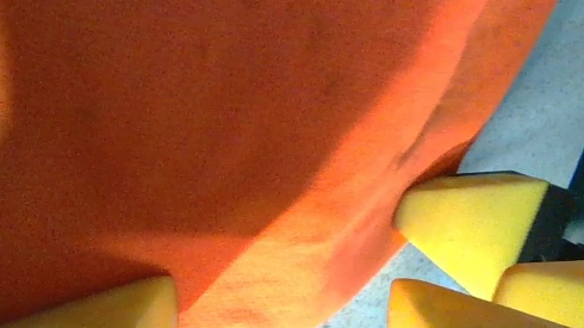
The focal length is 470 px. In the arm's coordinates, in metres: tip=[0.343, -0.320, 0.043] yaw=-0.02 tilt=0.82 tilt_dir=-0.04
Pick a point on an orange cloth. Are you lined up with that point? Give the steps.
Orange cloth: at (188, 65)
Spot straight below the gripper: (215, 254)
Offset right in the picture ≈ -0.003 m
Offset up in the picture ≈ 0.046 m
Picture right, in the arm's axes = (cos(yaw), sin(yaw)) = (cos(-0.02), sin(-0.02)) = (1.000, -0.020)
Picture up, in the arm's axes = (-sin(yaw), cos(yaw)) = (0.020, 1.000)
Move = offset right * picture right + offset up * picture up = -0.003 * (1.000, -0.020) + 0.046 * (0.020, 1.000) = (-0.002, 0.046) m
Goal = tip + move = (0.343, -0.320) + (-0.002, 0.046) = (0.341, -0.274) m
Length of the move = sqrt((-0.002)^2 + 0.046^2) = 0.046 m
Lined up (within 0.02 m)? 0.046 >= 0.02, so no
